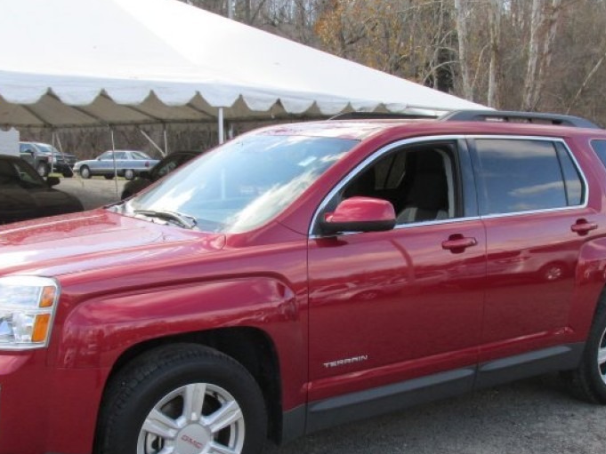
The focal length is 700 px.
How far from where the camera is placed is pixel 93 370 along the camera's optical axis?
2.76 meters

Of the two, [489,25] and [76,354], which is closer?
[76,354]

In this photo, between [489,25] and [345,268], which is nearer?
[345,268]

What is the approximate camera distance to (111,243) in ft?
10.7

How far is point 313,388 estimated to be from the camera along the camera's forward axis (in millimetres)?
3355

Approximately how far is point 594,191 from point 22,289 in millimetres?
3591

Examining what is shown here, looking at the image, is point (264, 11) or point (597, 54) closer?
point (597, 54)

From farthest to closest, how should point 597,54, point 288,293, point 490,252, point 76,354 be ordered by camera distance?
point 597,54, point 490,252, point 288,293, point 76,354

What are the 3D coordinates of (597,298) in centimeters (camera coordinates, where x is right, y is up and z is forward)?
(189, -47, 458)

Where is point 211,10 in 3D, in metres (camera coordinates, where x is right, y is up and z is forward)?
(-4.98, 11.71, 38.24)

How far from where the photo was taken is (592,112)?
21.9 metres

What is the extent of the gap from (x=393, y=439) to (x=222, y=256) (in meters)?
1.76

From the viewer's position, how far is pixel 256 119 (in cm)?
1677

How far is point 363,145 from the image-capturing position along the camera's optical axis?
3.74 m

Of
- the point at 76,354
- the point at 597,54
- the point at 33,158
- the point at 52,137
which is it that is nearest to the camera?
the point at 76,354

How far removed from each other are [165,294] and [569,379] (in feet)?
10.2

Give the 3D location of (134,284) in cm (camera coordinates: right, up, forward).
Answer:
(-70, -24, 285)

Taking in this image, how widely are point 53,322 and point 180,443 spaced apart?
79 centimetres

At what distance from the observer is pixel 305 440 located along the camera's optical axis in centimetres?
406

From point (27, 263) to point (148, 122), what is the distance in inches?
557

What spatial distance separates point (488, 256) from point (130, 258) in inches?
79.7

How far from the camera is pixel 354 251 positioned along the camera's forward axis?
344 centimetres

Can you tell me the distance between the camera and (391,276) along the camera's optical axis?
11.6 feet
